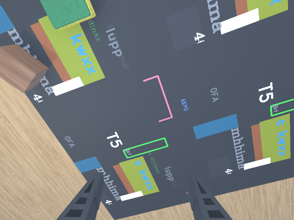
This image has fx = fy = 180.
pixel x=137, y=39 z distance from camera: 12.5 in
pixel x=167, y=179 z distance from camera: 18.3 in
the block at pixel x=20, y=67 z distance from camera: 11.6 in
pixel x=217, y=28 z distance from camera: 12.2 in
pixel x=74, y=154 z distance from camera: 16.8 in
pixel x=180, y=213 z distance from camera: 64.5 in
